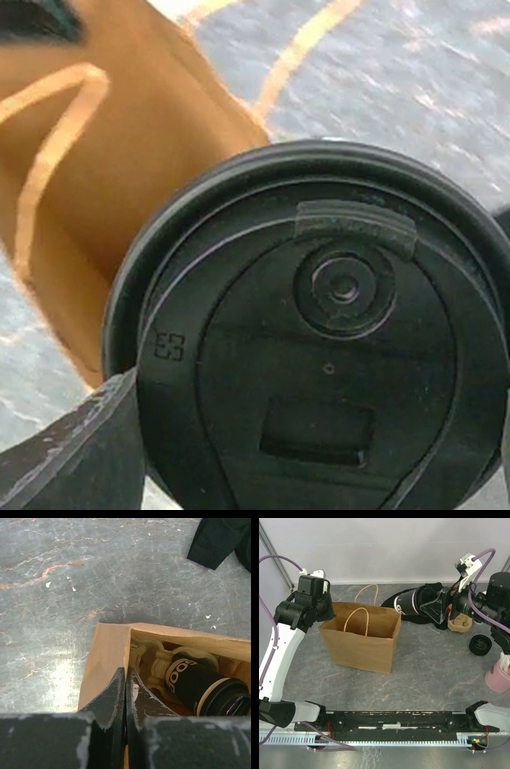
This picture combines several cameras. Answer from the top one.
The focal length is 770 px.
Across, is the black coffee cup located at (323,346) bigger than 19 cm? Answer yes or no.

No.

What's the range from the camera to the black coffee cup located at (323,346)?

About 14.1 cm.

